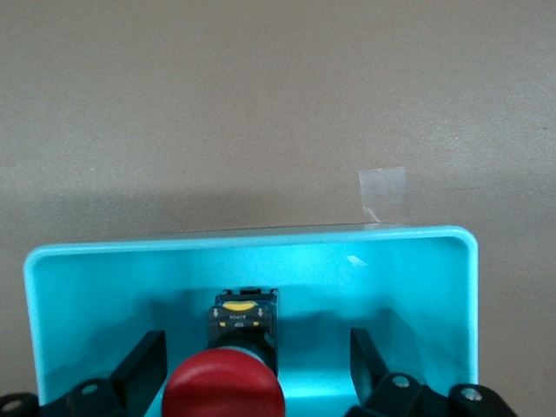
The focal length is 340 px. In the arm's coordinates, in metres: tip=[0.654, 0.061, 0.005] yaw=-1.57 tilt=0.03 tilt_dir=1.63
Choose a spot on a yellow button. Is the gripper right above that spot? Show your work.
Yellow button: pixel (234, 306)
Where the gripper would land: (262, 326)
Offset right in the picture ≈ -0.007 m
Offset up in the picture ≈ 0.028 m
Picture right, in the arm's axes = (cos(yaw), sin(yaw)) = (cos(-1.57), sin(-1.57)) = (0.001, -1.000)
Picture up, in the arm's axes = (-sin(yaw), cos(yaw)) = (1.000, 0.001)
Move = offset right × picture right + offset up × picture up = -0.007 × (0.001, -1.000) + 0.028 × (1.000, 0.001) = (0.028, 0.007) m
Goal = tip + move = (0.654, 0.061) + (0.028, 0.007) = (0.682, 0.068) m
Distance to move = √(0.028² + 0.007²) = 0.029 m
Lined up (within 0.02 m)? 0.029 ≥ 0.02, so no
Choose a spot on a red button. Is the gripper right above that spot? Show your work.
Red button: pixel (219, 382)
Where the gripper would land: (262, 326)
Offset right in the picture ≈ -0.006 m
Offset up in the picture ≈ 0.018 m, ignoring height (the point only appears below the landing spot because of the viewpoint)
Picture right, in the arm's axes = (cos(yaw), sin(yaw)) = (cos(-1.57), sin(-1.57)) = (0.001, -1.000)
Picture up, in the arm's axes = (-sin(yaw), cos(yaw)) = (1.000, 0.001)
Move = offset right × picture right + offset up × picture up = -0.006 × (0.001, -1.000) + 0.018 × (1.000, 0.001) = (0.018, 0.006) m
Goal = tip + move = (0.654, 0.061) + (0.018, 0.006) = (0.672, 0.067) m
Distance to move = √(0.018² + 0.006²) = 0.019 m
Lined up (within 0.02 m)? 0.019 < 0.02, so yes
